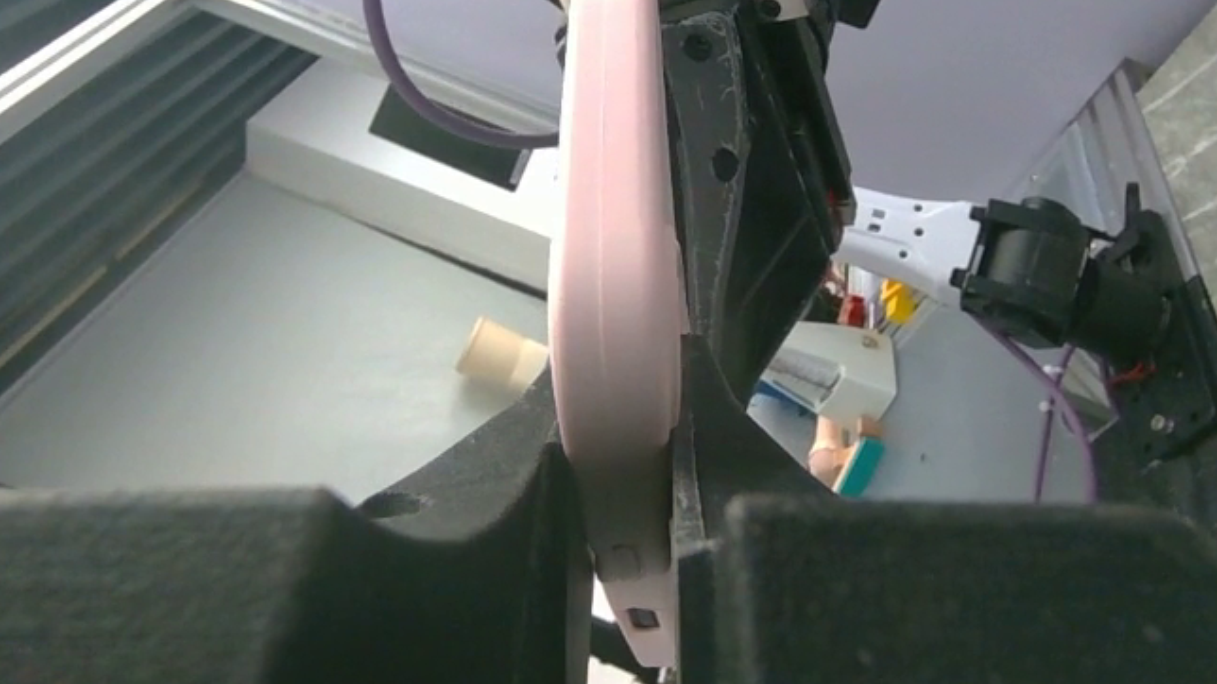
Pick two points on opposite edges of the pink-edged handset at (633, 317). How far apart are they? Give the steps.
Physical span ≈ 1.6 cm
Edges: (548, 317), (685, 317)
Apparent span = 685 - 548 = 137 px
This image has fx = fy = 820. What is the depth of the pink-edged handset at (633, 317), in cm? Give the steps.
Depth = focal length × physical span / apparent span = 820 × 1.6 / 137 = 9.6 cm
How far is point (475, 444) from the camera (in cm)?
9.1
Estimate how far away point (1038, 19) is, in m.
0.737
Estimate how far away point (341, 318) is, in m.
3.341
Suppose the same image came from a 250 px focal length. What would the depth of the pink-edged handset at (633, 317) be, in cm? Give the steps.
Depth = focal length × physical span / apparent span = 250 × 1.6 / 137 = 2.9 cm
